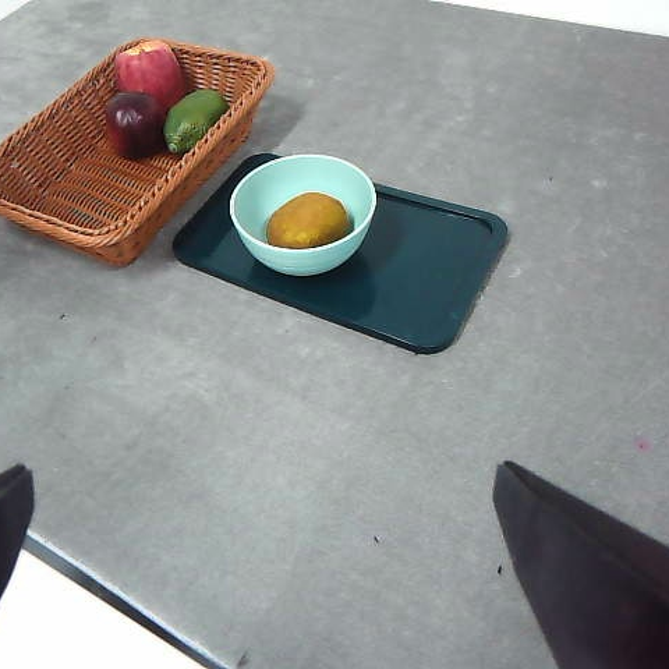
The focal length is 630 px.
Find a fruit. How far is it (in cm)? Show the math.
Location: (308, 220)
Edge pixels: (267, 225), (347, 215)
Apparent span = √((347 − 267)² + (225 − 215)²) = 81 px
Physical span ≈ 6.8 cm
Distance = focal length × physical span ÷ apparent span = 630 × 6.8 ÷ 81 = 52.9 cm
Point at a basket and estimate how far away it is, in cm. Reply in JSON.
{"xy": [73, 181], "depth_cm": 64.9}
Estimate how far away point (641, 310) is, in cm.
48.5
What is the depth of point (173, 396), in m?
0.483
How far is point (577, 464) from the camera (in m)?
0.415
